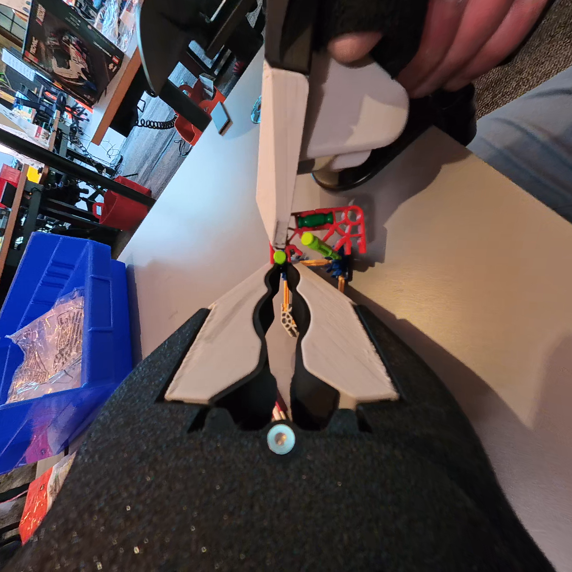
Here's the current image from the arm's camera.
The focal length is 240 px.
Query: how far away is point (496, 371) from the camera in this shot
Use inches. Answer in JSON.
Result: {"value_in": 3.8}
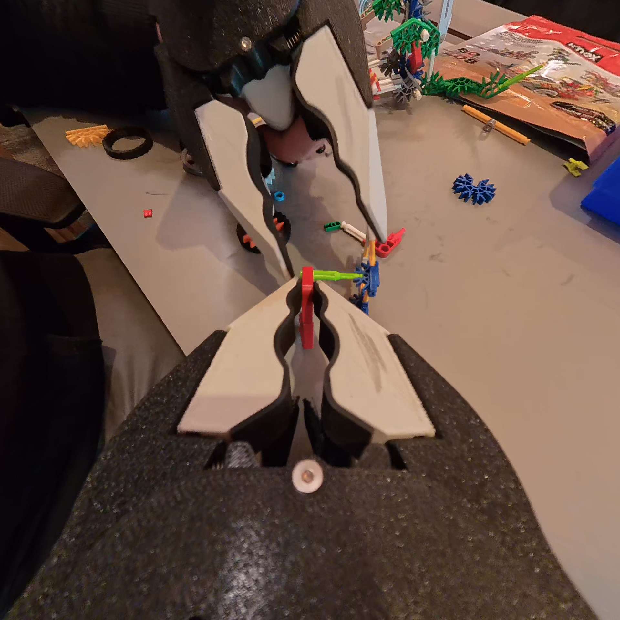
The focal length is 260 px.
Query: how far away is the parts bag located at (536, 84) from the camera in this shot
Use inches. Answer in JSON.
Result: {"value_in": 13.2}
